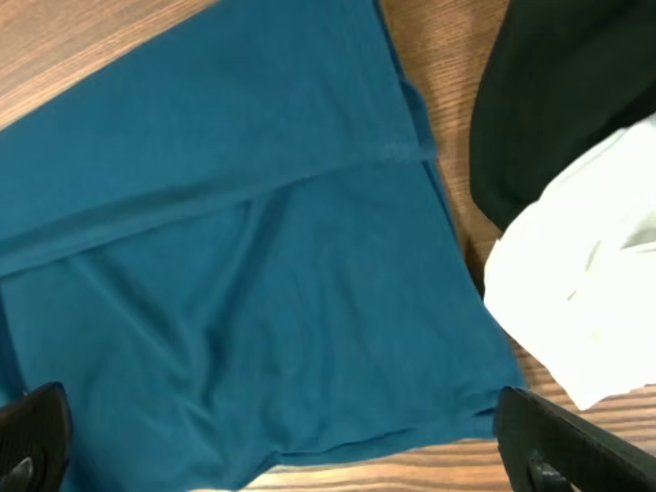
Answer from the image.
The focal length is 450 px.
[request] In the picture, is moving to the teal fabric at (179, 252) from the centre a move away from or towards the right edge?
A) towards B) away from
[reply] B)
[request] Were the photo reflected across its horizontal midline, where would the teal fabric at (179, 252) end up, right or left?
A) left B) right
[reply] A)
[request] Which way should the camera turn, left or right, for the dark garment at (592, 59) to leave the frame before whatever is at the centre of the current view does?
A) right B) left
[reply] B)
